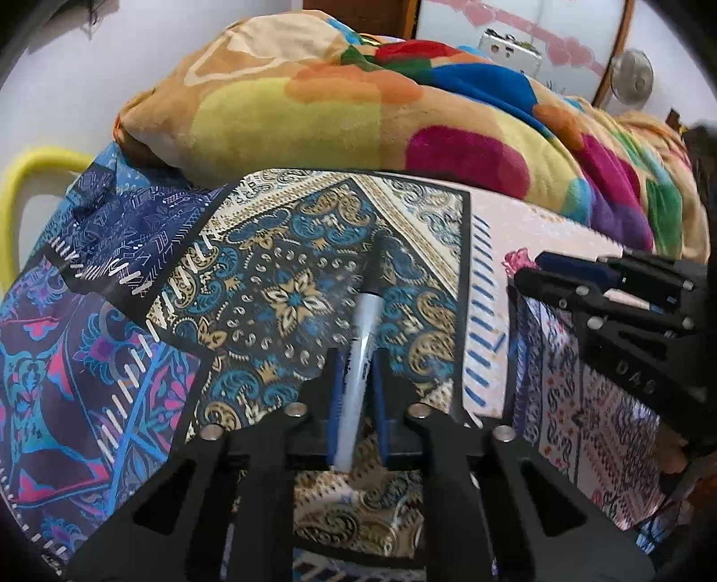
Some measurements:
Pixel x=174, y=181 lies at roughly 11.0 in from the camera.
The camera's distance to pixel x=556, y=385 comes out to 4.6 in.
The range from the camera to pixel x=265, y=129 is 8.4 in.
